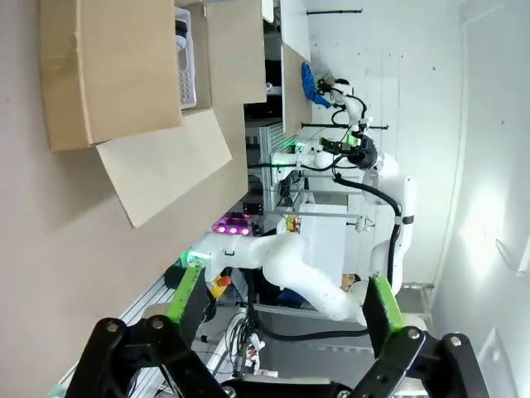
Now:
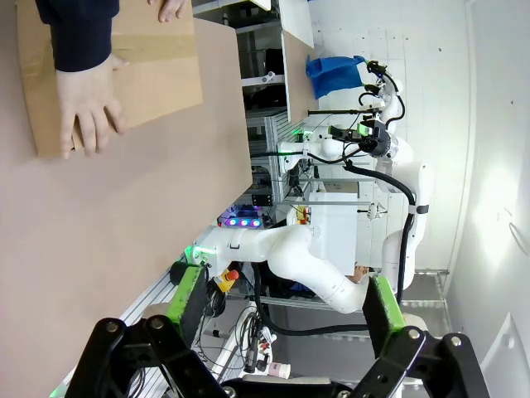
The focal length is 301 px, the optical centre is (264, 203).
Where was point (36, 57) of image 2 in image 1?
[59, 52]
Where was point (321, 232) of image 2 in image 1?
[310, 242]
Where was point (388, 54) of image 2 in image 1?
[383, 71]
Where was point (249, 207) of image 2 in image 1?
[239, 215]
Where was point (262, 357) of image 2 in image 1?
[249, 364]
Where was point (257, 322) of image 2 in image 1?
[246, 328]
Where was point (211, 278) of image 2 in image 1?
[205, 282]
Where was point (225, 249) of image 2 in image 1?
[220, 254]
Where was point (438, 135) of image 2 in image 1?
[428, 152]
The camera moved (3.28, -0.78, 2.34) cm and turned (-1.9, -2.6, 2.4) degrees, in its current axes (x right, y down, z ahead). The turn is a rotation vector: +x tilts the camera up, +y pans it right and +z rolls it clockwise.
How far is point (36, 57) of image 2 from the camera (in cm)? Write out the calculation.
Match in image 1: (59, 52)
Lens distortion: too large to triangulate
Depth ≈ 28.0 cm
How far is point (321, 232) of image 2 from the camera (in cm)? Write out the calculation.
Match in image 1: (310, 242)
Lens distortion: small
Corrected for the turn = (310, 242) rotated by (1.9, 2.6, -2.4) degrees = (325, 230)
Parallax in x = 325 − 321 = 4 px, too small to triangulate
Depth ≈ 217.3 cm
